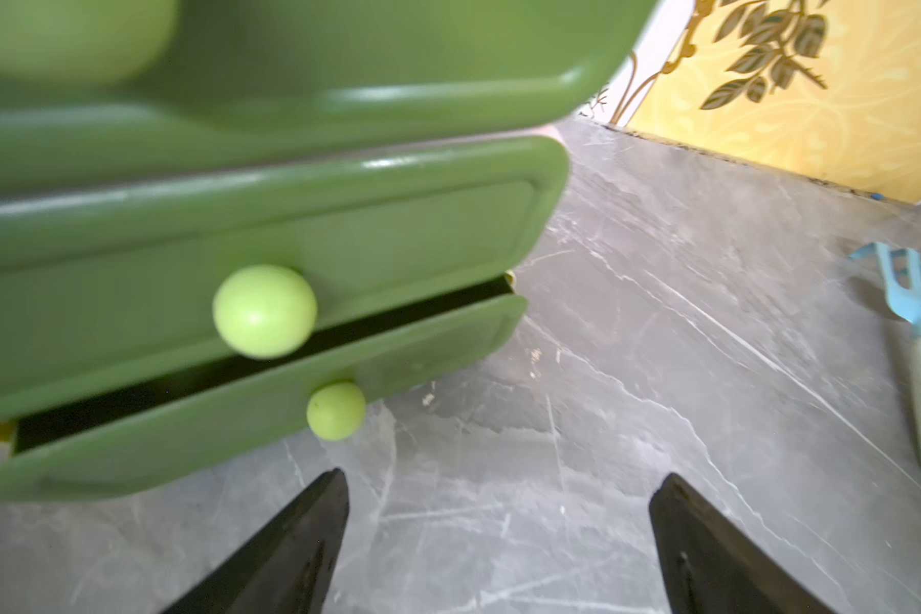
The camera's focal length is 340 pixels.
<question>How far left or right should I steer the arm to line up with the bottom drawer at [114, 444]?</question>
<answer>Close to 0.126m to the left.</answer>
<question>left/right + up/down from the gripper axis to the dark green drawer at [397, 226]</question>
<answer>The alignment correction needed for the dark green drawer at [397, 226] in gripper coordinates is 0.028m to the left and 0.060m up.</answer>
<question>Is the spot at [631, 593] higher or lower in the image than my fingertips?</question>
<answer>The spot at [631, 593] is lower in the image.</answer>
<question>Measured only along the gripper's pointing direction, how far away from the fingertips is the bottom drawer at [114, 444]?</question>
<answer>The bottom drawer at [114, 444] is 0.019m ahead.</answer>
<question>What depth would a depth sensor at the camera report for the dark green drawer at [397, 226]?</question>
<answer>0.101m or so.</answer>
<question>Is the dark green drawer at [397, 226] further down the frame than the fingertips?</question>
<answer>No.</answer>
